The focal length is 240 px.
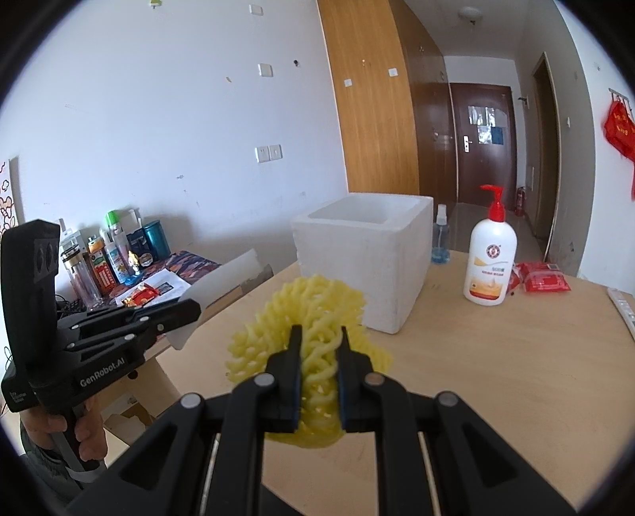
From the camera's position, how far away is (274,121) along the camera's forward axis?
116.2 centimetres

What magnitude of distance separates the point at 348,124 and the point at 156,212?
1.44m

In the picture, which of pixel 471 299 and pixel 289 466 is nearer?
pixel 289 466

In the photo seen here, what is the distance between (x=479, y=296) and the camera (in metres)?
0.34

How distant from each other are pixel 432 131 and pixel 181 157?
1.94 m

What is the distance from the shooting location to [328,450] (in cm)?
19.8

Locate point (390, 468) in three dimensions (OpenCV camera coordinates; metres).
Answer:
(0.017, 0.046, 0.040)

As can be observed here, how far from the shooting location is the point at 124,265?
0.66 metres

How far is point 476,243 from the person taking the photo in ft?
1.02

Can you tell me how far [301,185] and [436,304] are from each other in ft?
4.12

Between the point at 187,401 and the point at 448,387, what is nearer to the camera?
the point at 187,401

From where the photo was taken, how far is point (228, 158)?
1020 mm

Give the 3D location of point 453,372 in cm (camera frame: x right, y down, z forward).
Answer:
(16.9, 12.7, 25.0)

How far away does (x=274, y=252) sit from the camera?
139.4 cm

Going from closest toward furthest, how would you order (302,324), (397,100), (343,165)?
(302,324) → (397,100) → (343,165)

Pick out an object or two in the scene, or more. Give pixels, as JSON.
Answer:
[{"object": "yellow foam fruit net", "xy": [314, 314]}]

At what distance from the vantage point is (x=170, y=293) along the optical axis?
53.4cm

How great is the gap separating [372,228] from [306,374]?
21.5cm
